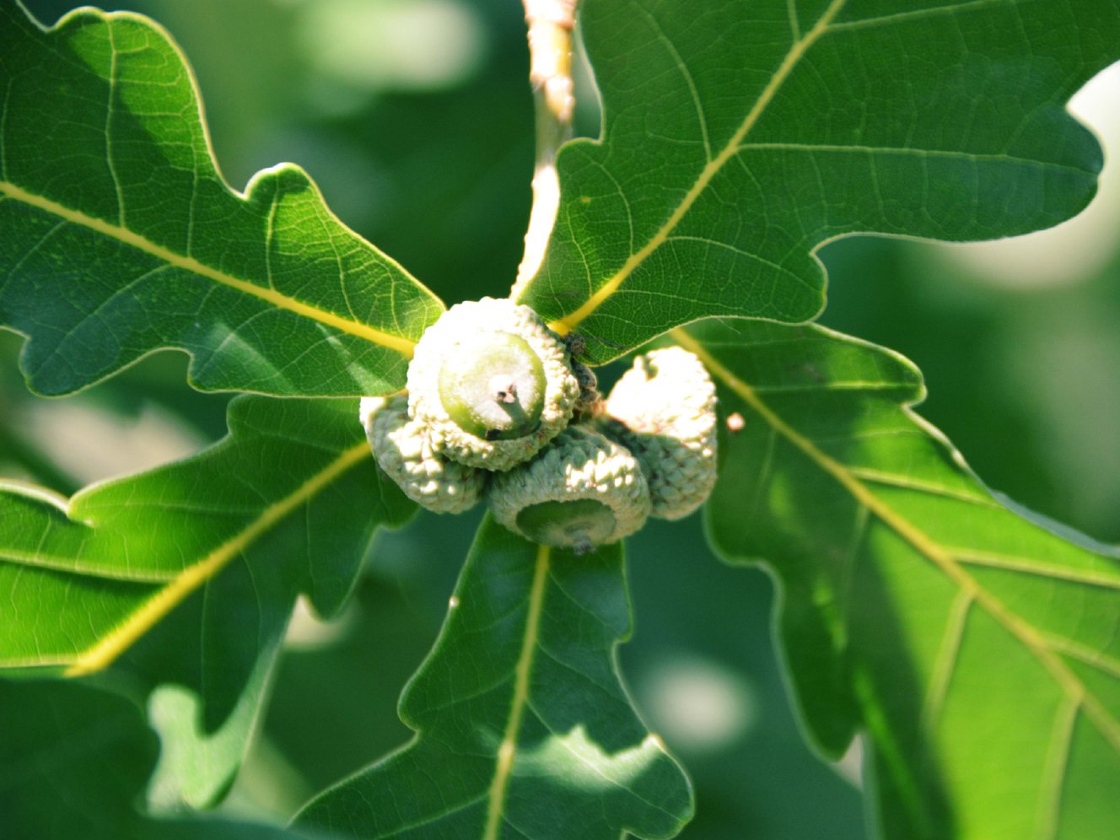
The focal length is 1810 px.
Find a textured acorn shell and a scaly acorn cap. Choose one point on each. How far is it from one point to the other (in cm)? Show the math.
Textured acorn shell: pixel (469, 335), depth ≈ 14.5 cm
Scaly acorn cap: pixel (667, 428), depth ≈ 15.7 cm
Offset in the image plane ≈ 1.7 cm
Depth offset = 15.7 − 14.5 = 1.2 cm
Distance = √(offset in the image plane² + depth offset²) = √(1.7² + 1.2²) = 2.1 cm
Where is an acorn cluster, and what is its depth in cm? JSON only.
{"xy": [544, 429], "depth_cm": 14.8}
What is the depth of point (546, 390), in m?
0.146
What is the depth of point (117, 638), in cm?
15.5
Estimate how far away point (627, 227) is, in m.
0.149
